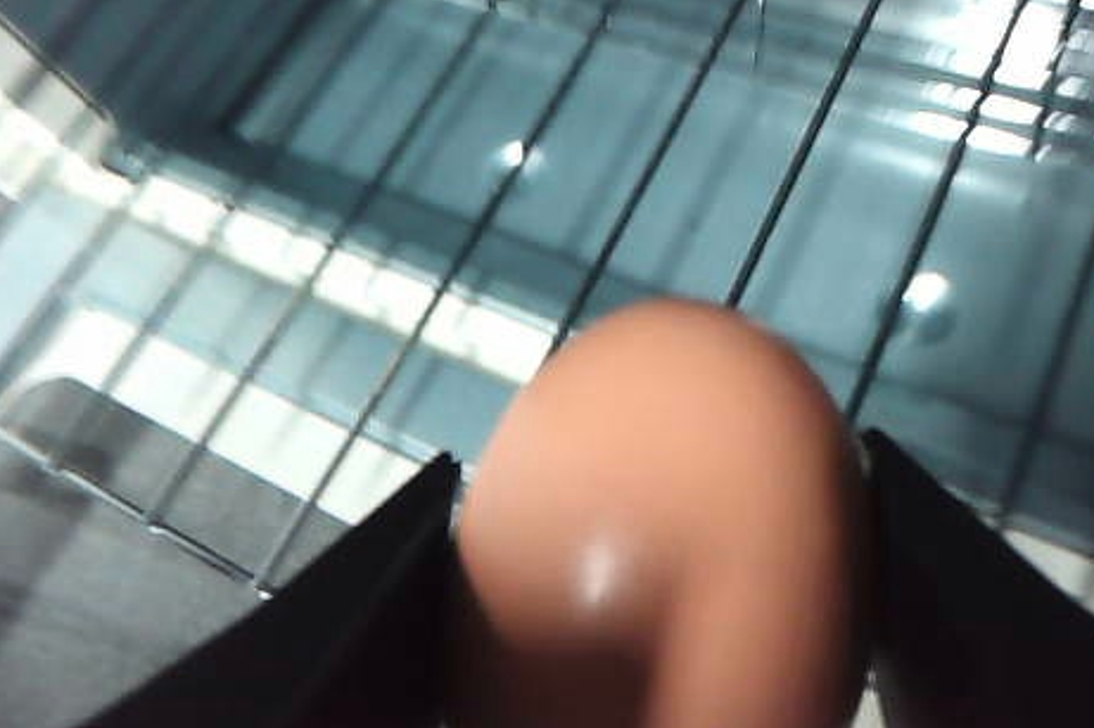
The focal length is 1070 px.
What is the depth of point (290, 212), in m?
0.237
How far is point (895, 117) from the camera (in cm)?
24.2
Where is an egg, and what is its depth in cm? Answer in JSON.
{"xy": [663, 608], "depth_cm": 9.1}
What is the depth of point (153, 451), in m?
0.258
